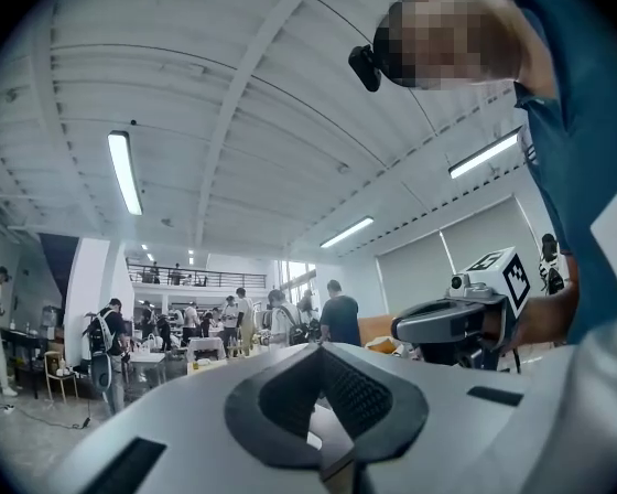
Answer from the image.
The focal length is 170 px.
| the point at (371, 184) z-depth (meters) | 2.17 |
| the point at (444, 271) distance from viewpoint (meters) | 2.86 |
| the point at (271, 182) observed depth (meters) | 2.01 |
| deeper object, the point at (226, 143) vs the point at (332, 178) | point at (332, 178) |
| depth of the point at (344, 135) (meters) | 1.49 |
| range to the point at (462, 236) (meters) | 2.62 |
| the point at (344, 135) ↔ the point at (462, 236) distance (meters) | 3.09 |
